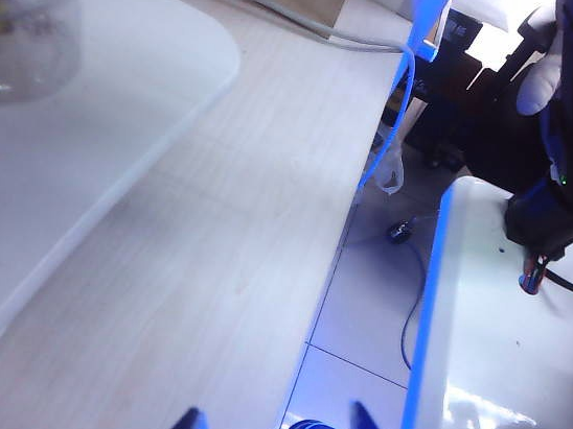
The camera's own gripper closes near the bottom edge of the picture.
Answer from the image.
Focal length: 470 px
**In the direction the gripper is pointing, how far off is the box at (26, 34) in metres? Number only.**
0.264

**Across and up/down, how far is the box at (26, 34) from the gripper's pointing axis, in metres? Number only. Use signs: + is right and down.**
[-0.186, -0.040]

